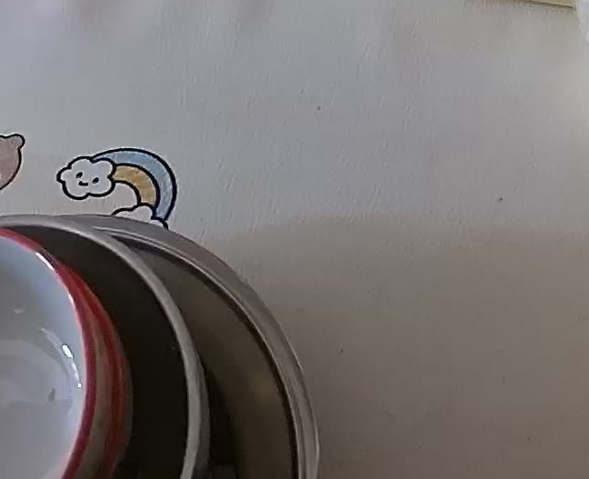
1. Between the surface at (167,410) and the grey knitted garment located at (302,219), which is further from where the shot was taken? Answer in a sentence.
There isn't a grey knitted garment in this view.
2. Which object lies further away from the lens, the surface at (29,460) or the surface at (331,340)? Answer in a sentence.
The surface at (331,340) is the more distant one.
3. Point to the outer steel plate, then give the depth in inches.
(276,380), 6.2 inches
